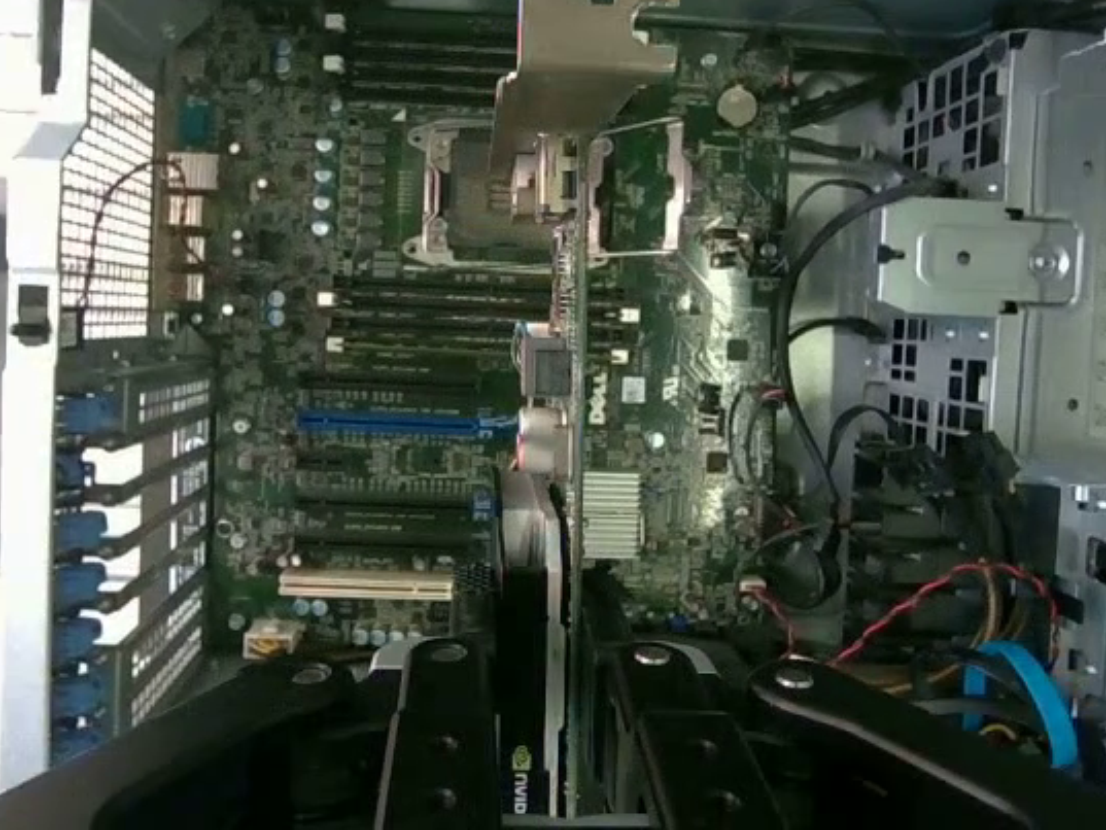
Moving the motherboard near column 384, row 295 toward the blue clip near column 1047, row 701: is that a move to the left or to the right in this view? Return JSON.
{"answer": "right"}
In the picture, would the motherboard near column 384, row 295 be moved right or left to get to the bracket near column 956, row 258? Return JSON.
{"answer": "right"}
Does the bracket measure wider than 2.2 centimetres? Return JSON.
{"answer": true}
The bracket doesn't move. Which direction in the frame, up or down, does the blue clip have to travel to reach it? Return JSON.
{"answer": "up"}
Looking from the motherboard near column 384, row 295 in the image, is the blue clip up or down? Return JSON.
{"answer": "down"}
